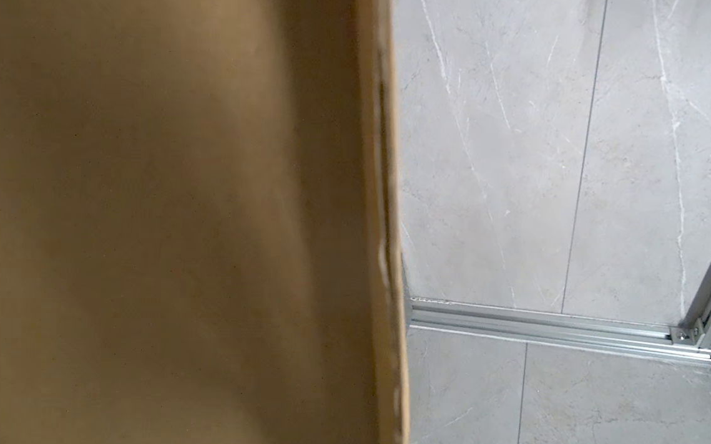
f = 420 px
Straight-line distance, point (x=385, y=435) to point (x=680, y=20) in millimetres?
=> Approx. 431 mm
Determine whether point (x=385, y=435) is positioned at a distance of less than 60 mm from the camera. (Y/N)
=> N
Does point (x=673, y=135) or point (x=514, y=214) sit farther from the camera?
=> Point (x=514, y=214)
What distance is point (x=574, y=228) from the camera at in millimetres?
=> Approx. 505 mm
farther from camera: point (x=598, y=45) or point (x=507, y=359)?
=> Point (x=507, y=359)
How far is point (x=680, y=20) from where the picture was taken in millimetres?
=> Approx. 351 mm
